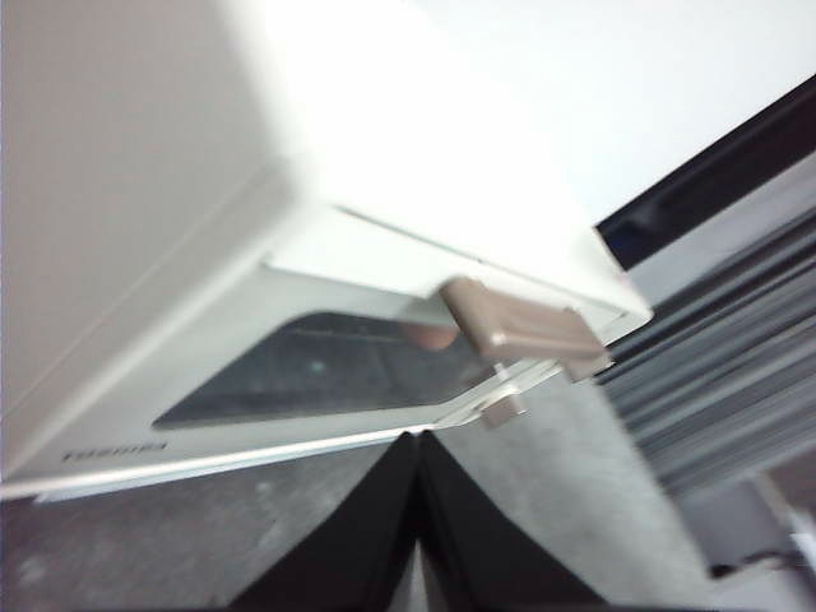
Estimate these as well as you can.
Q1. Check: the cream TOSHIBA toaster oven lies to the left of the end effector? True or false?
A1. True.

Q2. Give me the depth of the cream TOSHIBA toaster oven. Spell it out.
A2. Thirteen centimetres.

